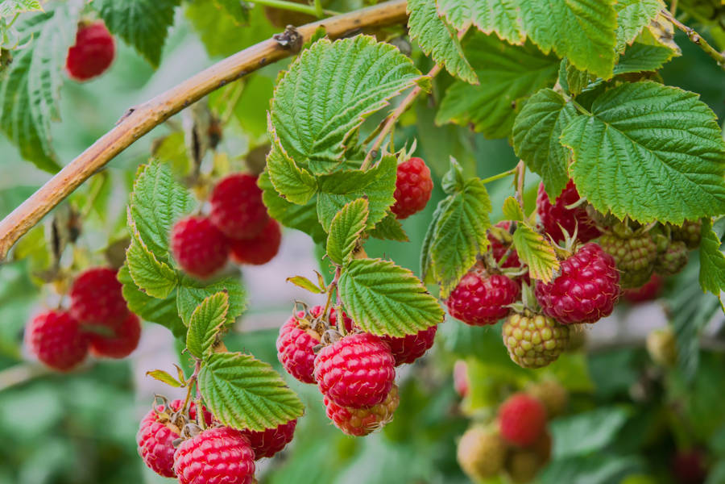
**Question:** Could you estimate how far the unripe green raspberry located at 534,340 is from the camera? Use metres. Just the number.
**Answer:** 0.277

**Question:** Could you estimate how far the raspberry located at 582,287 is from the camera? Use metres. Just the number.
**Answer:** 0.268

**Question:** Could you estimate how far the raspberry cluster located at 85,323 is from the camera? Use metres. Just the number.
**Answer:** 0.387

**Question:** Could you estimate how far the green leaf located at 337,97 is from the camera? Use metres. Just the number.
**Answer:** 0.263

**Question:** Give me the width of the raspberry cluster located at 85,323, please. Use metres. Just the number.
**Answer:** 0.035

